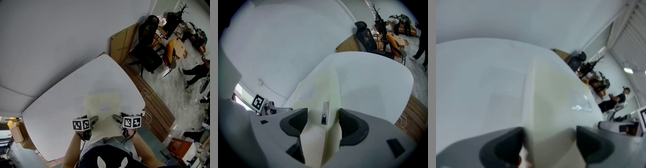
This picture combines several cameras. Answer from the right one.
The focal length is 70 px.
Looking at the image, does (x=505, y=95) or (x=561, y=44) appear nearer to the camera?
(x=505, y=95)

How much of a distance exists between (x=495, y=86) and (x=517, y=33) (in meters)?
0.420

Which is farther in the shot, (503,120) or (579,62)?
(579,62)

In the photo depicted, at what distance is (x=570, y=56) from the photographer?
1.160 meters

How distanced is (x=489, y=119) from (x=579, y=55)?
1.380 m

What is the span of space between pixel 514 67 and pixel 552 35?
57.1 cm

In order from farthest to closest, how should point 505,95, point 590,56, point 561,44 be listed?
point 590,56 → point 561,44 → point 505,95

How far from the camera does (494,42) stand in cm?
25.4

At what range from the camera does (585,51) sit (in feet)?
6.215

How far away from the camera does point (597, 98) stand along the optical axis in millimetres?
3285

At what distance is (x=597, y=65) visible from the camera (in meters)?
3.596

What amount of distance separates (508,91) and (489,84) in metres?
0.048

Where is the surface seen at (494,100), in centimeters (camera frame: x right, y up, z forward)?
(-9.6, -3.3, 13.0)

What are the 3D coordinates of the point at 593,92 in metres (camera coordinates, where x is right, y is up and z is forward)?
(3.188, -0.437, 3.507)

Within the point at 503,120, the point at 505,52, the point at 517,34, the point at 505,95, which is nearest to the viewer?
the point at 503,120

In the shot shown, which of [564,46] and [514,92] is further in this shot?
[564,46]

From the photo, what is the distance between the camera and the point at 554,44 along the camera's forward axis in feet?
2.348

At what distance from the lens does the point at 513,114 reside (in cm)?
13.1

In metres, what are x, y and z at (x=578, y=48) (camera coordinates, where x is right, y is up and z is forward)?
(0.655, 0.675, 1.101)

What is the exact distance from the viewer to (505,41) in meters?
0.292

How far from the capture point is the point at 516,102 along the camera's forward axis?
0.494ft

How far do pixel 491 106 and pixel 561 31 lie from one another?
785 mm

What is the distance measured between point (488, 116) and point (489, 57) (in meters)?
0.177
